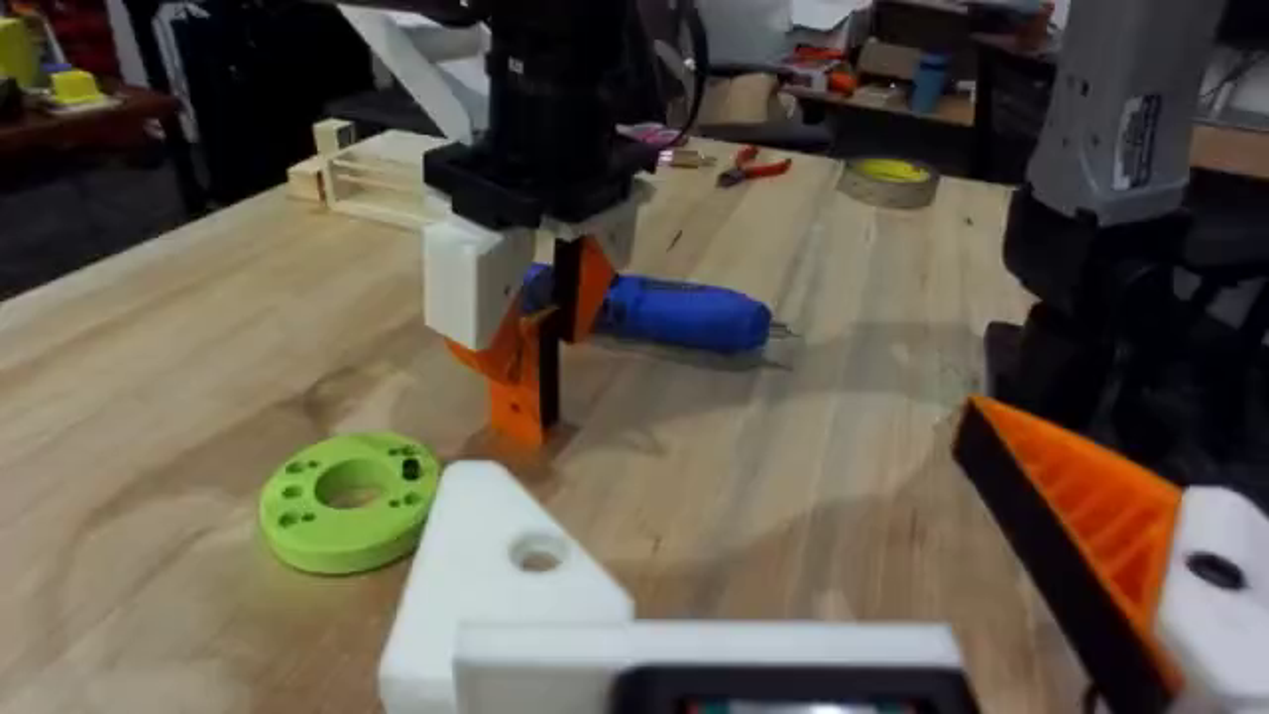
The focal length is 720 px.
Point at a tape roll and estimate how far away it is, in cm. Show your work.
Position in the image: (887, 181)
Opposite edges: (839, 182), (936, 182)
Span in the image = 936 − 839 = 97 px
True span ≈ 10.4 cm
Depth = focal length × true span ÷ span in the image = 720 × 10.4 ÷ 97 = 77.2 cm
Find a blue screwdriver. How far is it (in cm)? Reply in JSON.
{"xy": [694, 316], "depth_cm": 50.4}
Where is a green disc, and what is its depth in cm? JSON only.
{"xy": [346, 498], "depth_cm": 38.2}
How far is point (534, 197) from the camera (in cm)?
29.6
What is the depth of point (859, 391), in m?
0.497
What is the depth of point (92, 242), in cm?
241.4
